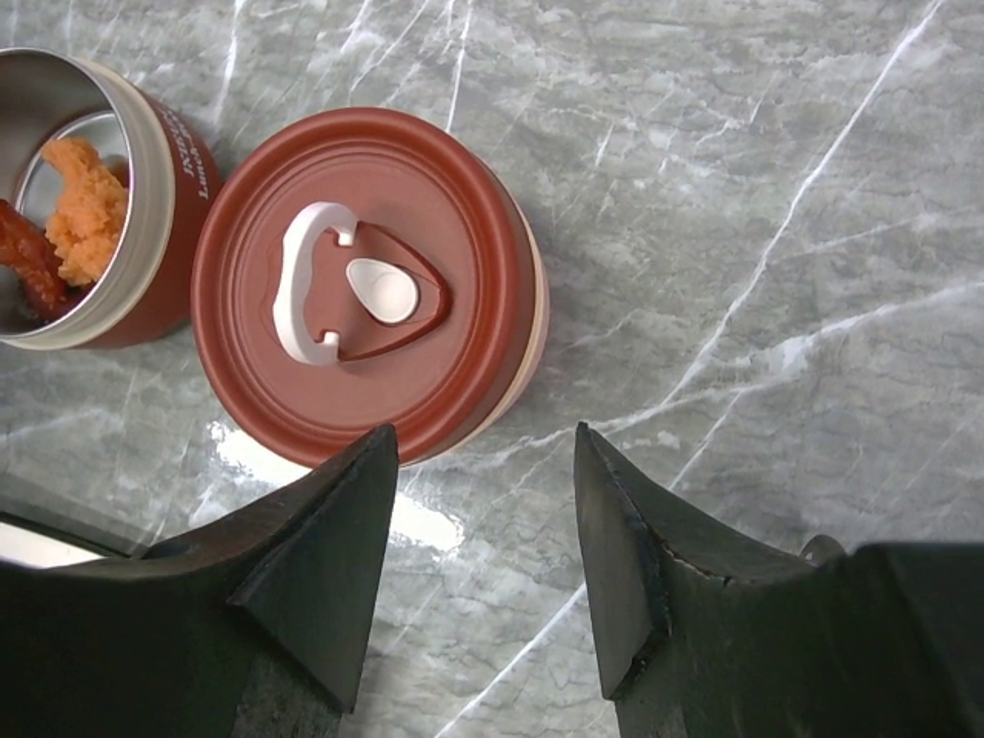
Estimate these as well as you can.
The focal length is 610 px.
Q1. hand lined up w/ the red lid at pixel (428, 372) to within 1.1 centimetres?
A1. no

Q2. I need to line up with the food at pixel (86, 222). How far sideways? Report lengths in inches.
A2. left 6 inches

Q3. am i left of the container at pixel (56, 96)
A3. no

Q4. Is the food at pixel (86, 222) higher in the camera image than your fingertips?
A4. yes

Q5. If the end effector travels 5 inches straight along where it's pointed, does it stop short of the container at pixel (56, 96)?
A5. yes

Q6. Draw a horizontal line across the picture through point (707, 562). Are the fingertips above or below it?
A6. above

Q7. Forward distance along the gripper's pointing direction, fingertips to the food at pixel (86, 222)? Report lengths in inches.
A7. ~4 inches

